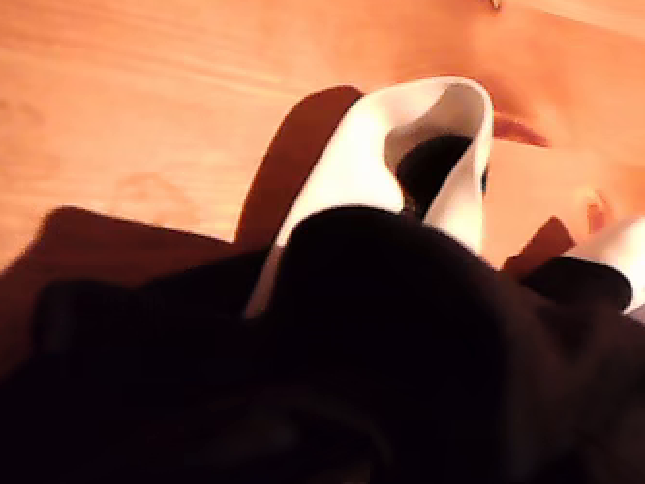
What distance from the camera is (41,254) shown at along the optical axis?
0.21 meters

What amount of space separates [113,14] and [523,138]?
12.8 centimetres

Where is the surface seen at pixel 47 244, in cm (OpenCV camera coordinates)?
(-6.1, 0.1, 20.8)

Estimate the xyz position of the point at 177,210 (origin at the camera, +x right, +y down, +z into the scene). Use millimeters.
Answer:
(-35, -8, 222)

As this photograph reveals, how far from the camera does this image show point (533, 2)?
11.31 inches

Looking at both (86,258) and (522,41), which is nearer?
(86,258)

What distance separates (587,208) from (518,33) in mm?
62

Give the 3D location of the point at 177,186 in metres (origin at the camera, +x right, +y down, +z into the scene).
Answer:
(-0.035, -0.013, 0.223)

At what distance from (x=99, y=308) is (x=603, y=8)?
0.20 m

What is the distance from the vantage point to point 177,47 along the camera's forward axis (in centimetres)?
22.8

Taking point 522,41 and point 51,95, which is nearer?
point 51,95

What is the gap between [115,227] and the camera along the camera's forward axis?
21.6 cm

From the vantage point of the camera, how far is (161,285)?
21.7cm

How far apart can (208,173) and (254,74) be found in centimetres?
3.0

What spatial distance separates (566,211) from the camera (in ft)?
0.93

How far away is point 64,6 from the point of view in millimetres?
218

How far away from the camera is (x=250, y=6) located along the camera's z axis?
0.786ft

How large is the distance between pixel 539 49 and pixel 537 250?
0.222 ft

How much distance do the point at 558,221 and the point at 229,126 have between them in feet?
0.37

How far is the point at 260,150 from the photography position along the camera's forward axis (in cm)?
23.5
